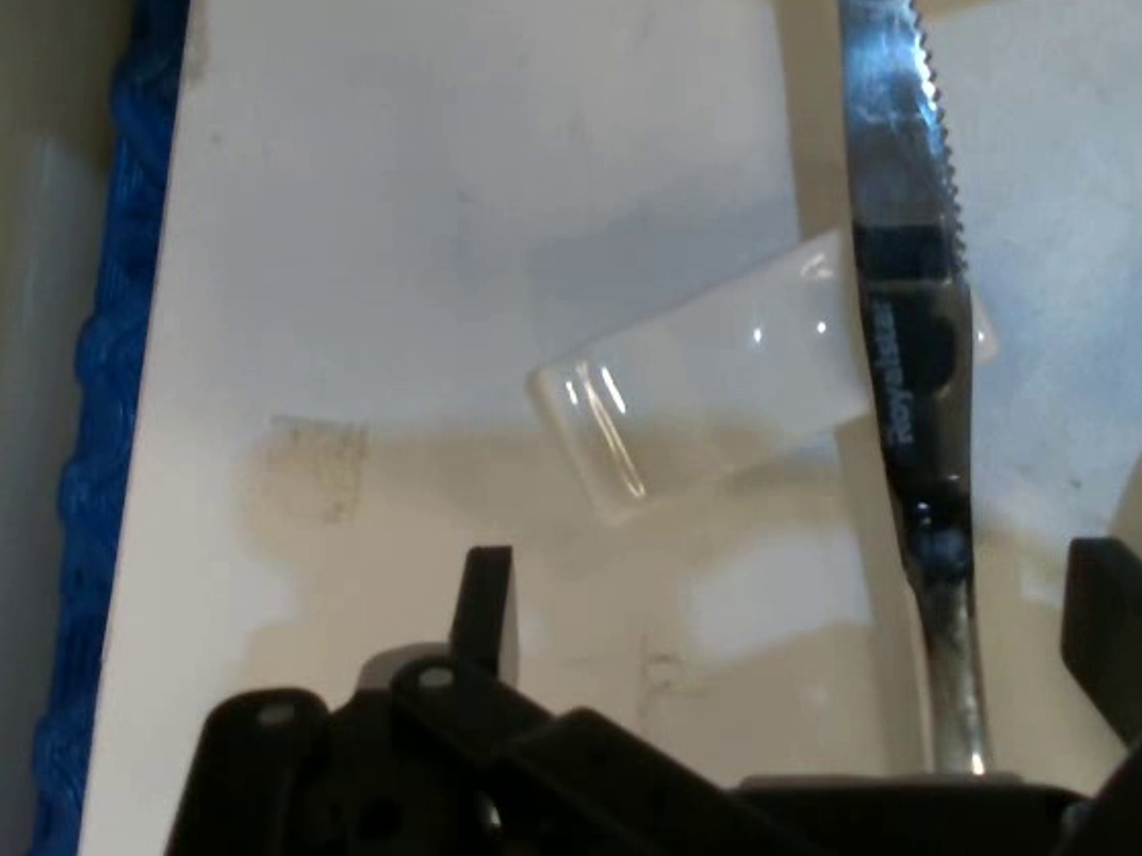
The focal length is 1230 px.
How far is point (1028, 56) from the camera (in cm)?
22.0
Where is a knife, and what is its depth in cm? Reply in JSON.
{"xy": [914, 346], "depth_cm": 20.6}
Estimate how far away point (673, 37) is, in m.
0.23
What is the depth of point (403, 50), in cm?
23.7
